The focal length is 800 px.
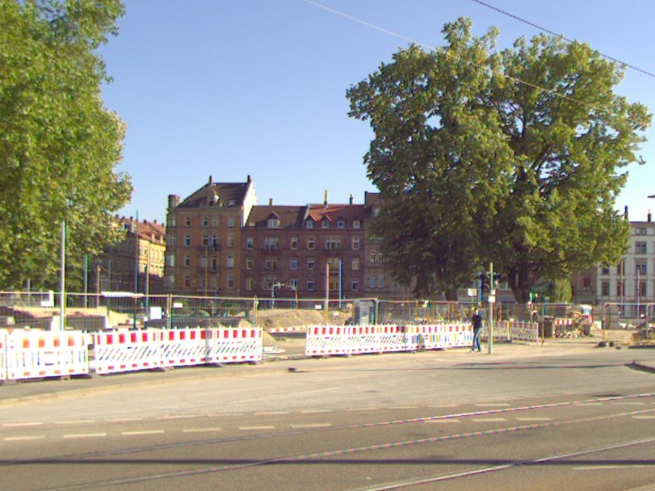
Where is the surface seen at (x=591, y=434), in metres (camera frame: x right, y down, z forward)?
(3.06, 2.10, 8.89)

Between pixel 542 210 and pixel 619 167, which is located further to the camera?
pixel 619 167

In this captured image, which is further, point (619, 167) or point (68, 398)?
point (619, 167)

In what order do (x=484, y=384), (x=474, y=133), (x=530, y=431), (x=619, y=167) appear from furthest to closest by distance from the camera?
1. (x=619, y=167)
2. (x=474, y=133)
3. (x=484, y=384)
4. (x=530, y=431)

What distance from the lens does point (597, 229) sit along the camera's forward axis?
174 ft

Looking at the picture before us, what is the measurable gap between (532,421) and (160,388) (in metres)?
7.92

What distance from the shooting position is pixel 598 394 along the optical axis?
523 inches

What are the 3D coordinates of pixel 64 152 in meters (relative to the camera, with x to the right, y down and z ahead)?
(-9.48, -3.22, 30.02)

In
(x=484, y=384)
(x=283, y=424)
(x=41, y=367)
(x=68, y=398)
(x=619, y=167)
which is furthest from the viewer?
(x=619, y=167)

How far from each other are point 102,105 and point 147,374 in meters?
22.4

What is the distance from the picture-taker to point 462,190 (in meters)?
51.0

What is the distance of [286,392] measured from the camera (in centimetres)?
1393

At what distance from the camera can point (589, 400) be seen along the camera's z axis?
1234 centimetres

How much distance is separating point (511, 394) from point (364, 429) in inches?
187

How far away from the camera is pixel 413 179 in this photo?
52.7 metres

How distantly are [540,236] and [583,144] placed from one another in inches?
417

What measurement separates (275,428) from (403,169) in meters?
46.8

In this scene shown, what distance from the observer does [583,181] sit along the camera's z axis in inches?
2220

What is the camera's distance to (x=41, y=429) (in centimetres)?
987

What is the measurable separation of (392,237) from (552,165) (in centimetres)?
1447

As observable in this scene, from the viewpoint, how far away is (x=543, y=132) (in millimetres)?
53658

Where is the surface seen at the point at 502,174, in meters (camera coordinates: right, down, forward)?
(11.21, -4.35, 50.19)

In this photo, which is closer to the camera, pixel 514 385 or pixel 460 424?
pixel 460 424
